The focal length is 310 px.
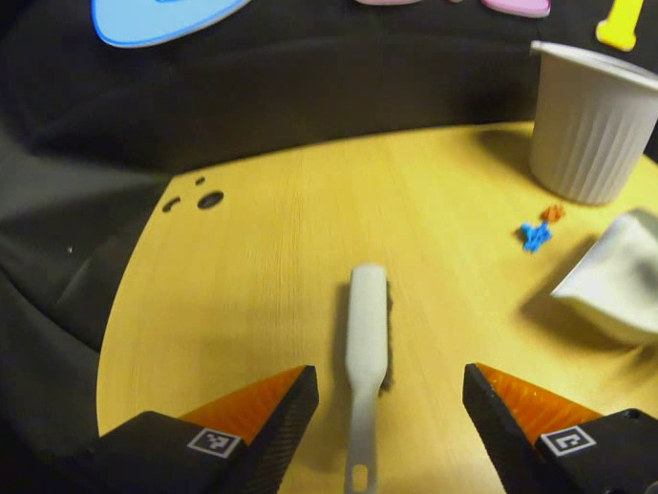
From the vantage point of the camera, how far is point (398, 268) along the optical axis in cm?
29.4

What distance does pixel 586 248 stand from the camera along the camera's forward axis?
0.256 metres

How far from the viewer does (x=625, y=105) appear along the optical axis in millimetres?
166

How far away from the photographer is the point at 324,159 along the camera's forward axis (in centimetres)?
45.0

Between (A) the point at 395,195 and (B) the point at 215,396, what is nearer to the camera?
(B) the point at 215,396

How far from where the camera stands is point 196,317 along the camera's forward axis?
29.5 centimetres

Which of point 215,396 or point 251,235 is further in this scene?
point 251,235

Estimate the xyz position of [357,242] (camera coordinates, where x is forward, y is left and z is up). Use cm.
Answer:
(32.6, -3.0, 0.6)

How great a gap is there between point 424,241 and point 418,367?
151 millimetres

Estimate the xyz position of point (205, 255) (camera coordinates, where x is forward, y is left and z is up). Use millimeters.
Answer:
(352, 151, -13)

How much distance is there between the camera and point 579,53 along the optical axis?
233 mm

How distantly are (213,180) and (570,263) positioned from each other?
1.695 feet

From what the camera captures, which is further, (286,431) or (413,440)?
(413,440)

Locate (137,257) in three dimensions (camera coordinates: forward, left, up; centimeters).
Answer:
(38.0, 27.8, -2.0)

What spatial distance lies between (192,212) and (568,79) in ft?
1.719

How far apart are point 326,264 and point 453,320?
14.1cm

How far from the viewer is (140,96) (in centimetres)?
32.2

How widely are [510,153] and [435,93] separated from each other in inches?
6.30

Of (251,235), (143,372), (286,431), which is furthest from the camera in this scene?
(251,235)

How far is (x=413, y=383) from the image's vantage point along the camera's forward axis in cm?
21.7

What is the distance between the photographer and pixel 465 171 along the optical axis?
380mm

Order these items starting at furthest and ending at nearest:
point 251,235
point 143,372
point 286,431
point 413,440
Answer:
point 251,235 > point 143,372 > point 413,440 > point 286,431

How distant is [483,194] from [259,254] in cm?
28.5
